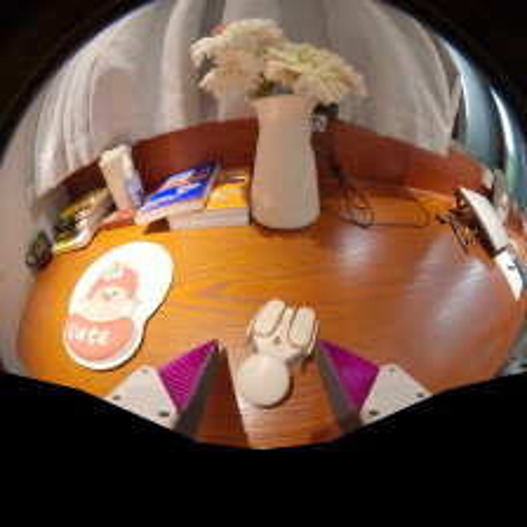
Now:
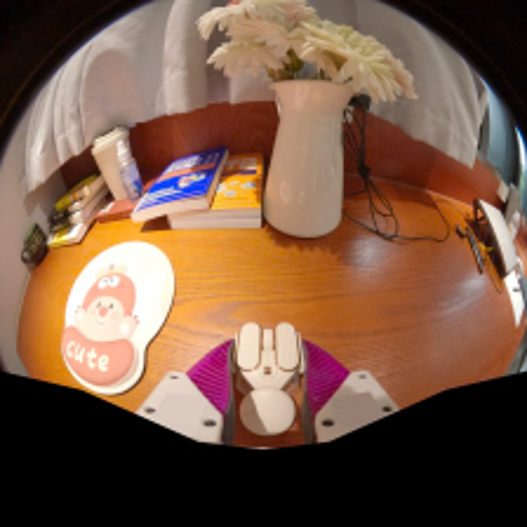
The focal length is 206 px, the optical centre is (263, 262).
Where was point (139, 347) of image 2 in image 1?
[139, 322]
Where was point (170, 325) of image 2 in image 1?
[168, 303]
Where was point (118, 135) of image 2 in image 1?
[123, 149]
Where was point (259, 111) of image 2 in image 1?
[245, 128]
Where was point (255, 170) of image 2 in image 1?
[243, 179]
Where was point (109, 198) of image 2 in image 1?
[113, 209]
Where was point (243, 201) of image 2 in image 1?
[232, 202]
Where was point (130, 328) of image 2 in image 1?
[132, 308]
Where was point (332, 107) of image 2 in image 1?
[300, 115]
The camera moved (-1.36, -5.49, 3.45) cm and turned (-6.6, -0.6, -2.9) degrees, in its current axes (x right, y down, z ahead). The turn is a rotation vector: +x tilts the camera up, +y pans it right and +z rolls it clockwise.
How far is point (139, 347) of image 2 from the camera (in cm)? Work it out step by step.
Same point in image 1: (139, 322)
Lens distortion: too large to triangulate
Depth by eye ≈ 18.8 cm
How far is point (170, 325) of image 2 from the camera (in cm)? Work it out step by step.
Same point in image 1: (168, 303)
Lens distortion: too large to triangulate
Depth by eye ≈ 21.4 cm
